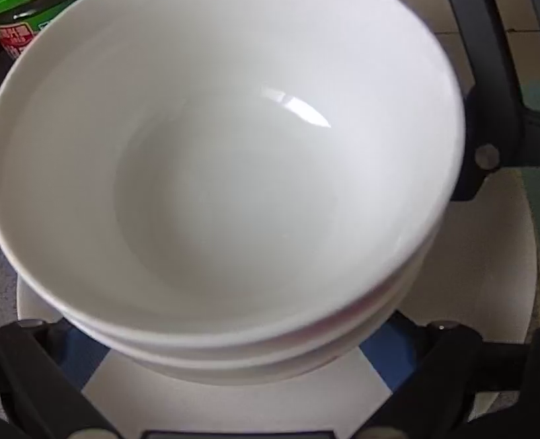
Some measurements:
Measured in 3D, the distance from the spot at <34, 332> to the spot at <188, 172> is 6.4 cm.
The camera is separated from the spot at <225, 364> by 8.6 cm.
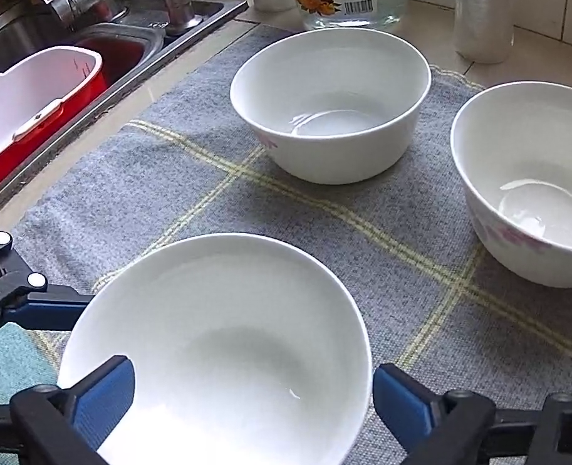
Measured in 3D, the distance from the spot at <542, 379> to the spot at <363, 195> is 13.1 cm.
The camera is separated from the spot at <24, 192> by 32.5 cm.
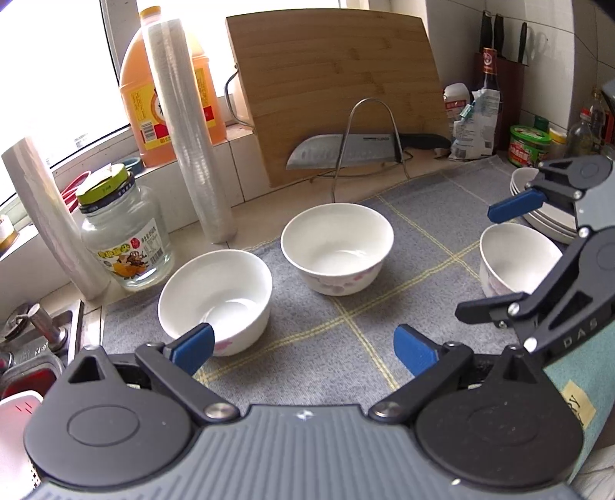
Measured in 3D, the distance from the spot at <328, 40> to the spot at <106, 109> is 39.6 cm.
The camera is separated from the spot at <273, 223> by 40.2 cm.
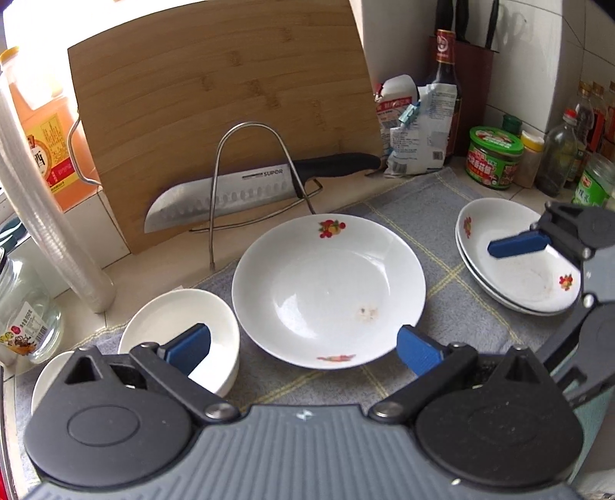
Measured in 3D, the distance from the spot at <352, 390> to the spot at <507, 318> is 18.1 cm.
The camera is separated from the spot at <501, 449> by 3.7 cm.
